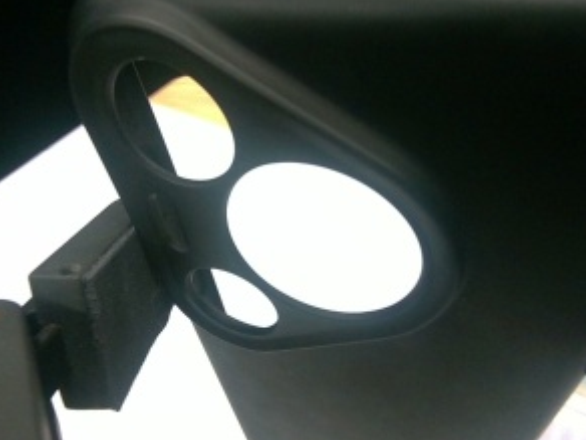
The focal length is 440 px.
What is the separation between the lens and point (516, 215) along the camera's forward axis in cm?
6.0

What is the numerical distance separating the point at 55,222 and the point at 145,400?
0.815 ft

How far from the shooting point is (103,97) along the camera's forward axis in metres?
0.07

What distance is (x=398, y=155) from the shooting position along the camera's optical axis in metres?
0.06

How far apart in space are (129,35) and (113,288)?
4.3cm

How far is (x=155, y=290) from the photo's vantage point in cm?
9.0

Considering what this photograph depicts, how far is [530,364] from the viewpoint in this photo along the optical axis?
2.96 inches

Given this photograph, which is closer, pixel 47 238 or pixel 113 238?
pixel 113 238

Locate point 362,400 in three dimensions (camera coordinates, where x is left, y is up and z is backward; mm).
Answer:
(-14, -37, -89)

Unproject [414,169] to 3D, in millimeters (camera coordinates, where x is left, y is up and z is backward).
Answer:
(-17, 7, -60)

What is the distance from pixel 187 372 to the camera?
0.32 metres

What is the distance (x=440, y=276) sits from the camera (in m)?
0.07

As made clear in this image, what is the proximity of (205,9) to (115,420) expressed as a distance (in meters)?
0.32

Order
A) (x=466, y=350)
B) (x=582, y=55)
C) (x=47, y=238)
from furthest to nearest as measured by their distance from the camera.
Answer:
(x=47, y=238) → (x=466, y=350) → (x=582, y=55)

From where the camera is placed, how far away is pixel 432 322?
7.2cm

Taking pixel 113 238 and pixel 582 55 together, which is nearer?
pixel 582 55

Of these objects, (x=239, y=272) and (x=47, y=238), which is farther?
(x=47, y=238)

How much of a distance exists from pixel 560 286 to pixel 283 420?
69mm

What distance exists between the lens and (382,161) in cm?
6.0

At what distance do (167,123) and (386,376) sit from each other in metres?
0.52

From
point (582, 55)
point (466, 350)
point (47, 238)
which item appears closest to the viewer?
point (582, 55)

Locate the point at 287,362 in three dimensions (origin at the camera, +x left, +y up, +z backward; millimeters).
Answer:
(1, -29, -89)

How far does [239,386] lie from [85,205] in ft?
1.42
